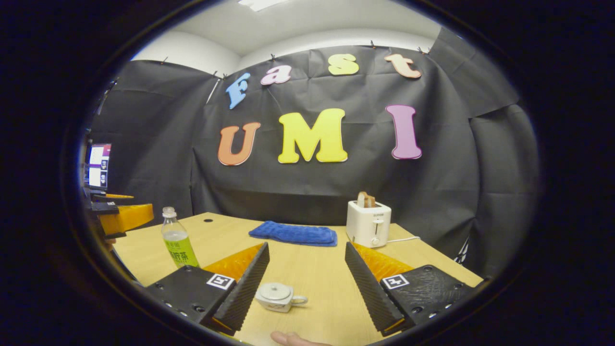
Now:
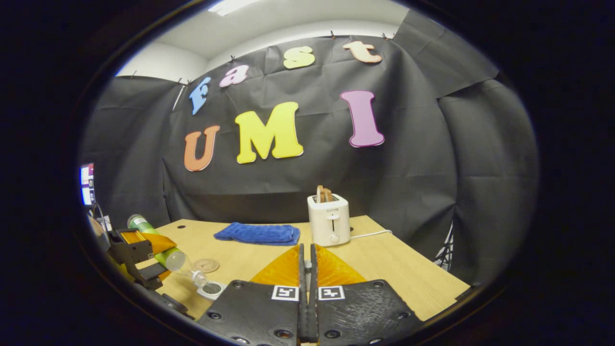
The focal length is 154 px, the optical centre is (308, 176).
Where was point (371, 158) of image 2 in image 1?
[408, 170]
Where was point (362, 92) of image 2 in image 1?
[405, 107]
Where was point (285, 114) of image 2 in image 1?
[332, 120]
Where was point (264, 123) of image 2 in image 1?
[310, 126]
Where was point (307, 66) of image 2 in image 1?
[351, 74]
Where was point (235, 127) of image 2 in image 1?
[278, 126]
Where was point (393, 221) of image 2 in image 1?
[420, 230]
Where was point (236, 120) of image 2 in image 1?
[280, 120]
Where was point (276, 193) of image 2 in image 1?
[317, 195]
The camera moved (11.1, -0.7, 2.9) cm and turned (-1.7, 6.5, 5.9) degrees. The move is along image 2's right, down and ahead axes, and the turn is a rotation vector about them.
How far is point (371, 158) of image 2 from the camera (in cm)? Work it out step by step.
Match in image 1: (408, 170)
Lens distortion: too large to triangulate
Estimated depth ≈ 60.9 cm
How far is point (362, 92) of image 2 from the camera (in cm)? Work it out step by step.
Match in image 1: (405, 107)
Lens distortion: too large to triangulate
Estimated depth ≈ 57.9 cm
